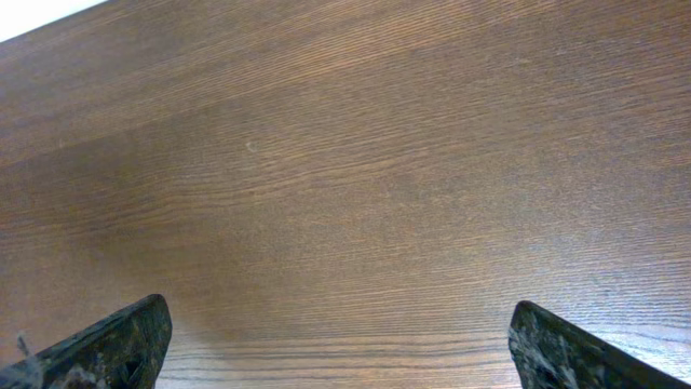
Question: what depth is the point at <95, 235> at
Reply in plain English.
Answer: The point at <95, 235> sits about 38.4 centimeters away.

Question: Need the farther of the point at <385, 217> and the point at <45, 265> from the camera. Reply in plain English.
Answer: Looks like the point at <45, 265>.

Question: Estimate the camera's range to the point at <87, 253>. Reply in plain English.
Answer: Roughly 38.6 centimeters from the viewpoint.

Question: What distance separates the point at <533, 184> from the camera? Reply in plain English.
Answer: 27.8 centimeters.

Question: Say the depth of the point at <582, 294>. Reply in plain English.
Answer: Close to 26.9 centimeters.

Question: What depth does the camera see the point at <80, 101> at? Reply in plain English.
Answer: 39.2 centimeters, roughly.

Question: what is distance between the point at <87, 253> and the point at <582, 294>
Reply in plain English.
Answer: 48.3 centimeters or so.

